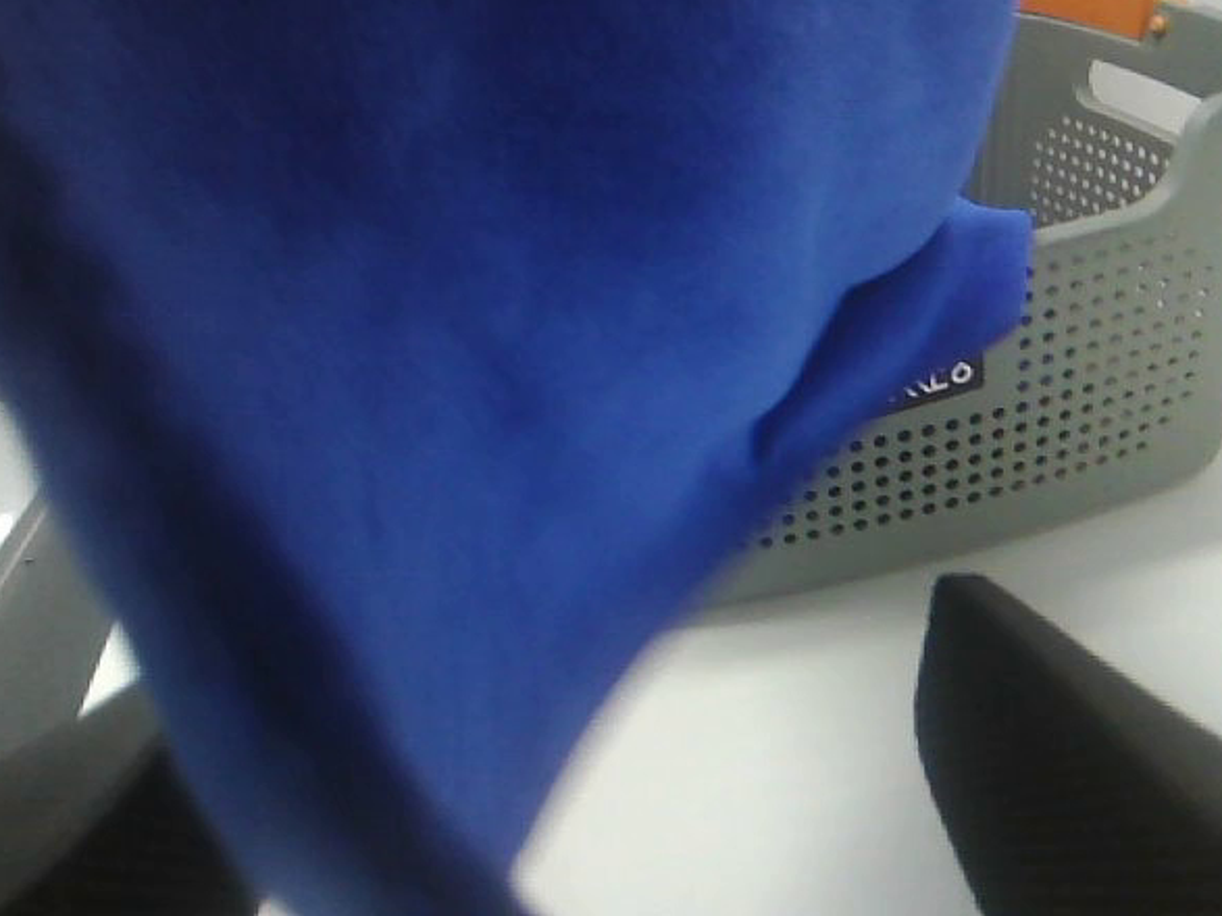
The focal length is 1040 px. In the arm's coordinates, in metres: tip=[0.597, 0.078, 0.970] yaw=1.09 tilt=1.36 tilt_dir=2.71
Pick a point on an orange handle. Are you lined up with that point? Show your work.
Orange handle: at (1123, 9)
Spot straight below the gripper: below the picture
Gap right in the picture ≈ 0.212 m
Gap up in the picture ≈ 0.374 m
Picture right, in the arm's axes = (cos(yaw), sin(yaw)) = (cos(1.09), sin(1.09)) = (0.462, 0.887)
Picture up, in the arm's axes = (-sin(yaw), cos(yaw)) = (-0.887, 0.462)
Move = gap right · picture right + gap up · picture up = 0.212 · (0.462, 0.887) + 0.374 · (-0.887, 0.462) = (-0.234, 0.361) m
New position = tip + move = (0.597, 0.078) + (-0.234, 0.361) = (0.363, 0.439) m
Length of the move = √((-0.234)² + 0.361²) = 0.430 m
Lined up (within 0.02 m)? 0.430 ≥ 0.02, so no
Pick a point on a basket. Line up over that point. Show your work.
Basket: at (1100, 406)
Spot straight below the gripper: below the picture
Gap right in the picture ≈ 0.165 m
Gap up in the picture ≈ 0.257 m
Picture right, in the arm's axes = (cos(yaw), sin(yaw)) = (cos(1.09), sin(1.09)) = (0.462, 0.887)
Picture up, in the arm's axes = (-sin(yaw), cos(yaw)) = (-0.887, 0.462)
Move = gap right · picture right + gap up · picture up = 0.165 · (0.462, 0.887) + 0.257 · (-0.887, 0.462) = (-0.152, 0.265) m
New position = tip + move = (0.597, 0.078) + (-0.152, 0.265) = (0.445, 0.343) m
Length of the move = √((-0.152)² + 0.265²) = 0.305 m
Lined up to begin with (within 0.02 m)? 0.305 ≥ 0.02, so no
